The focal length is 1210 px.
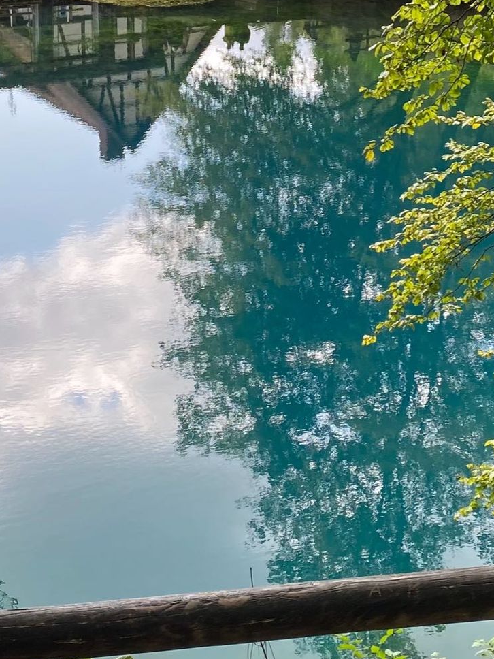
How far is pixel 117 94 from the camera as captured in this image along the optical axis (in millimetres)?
20255

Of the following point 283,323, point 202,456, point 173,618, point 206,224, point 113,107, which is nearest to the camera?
point 173,618

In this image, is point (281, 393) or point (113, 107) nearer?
point (281, 393)

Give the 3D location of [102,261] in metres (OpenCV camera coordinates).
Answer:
(-1.61, -0.76, 13.66)

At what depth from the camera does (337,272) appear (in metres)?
13.1

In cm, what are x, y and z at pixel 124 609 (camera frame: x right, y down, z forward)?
(-19, 43, 194)

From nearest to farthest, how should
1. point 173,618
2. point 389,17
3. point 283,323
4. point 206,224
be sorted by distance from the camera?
point 173,618 → point 283,323 → point 206,224 → point 389,17

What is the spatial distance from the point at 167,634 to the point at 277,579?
20.3 feet

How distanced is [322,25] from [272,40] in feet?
5.08

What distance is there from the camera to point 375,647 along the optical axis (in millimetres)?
4093

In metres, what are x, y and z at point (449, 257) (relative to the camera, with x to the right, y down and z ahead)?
(0.92, -0.32, 5.48)

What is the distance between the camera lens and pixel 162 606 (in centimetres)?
193

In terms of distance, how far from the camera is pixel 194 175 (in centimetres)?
1654

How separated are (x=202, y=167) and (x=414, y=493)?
8893 millimetres

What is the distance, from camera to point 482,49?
484 centimetres

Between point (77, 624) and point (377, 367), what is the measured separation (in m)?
8.99

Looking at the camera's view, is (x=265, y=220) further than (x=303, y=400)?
Yes

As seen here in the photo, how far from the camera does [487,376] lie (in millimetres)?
10402

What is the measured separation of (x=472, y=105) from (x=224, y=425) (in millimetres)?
9999

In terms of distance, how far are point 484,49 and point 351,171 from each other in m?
11.6

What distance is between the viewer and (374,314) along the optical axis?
12.0 m

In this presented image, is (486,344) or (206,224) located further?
(206,224)

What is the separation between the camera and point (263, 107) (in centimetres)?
1923
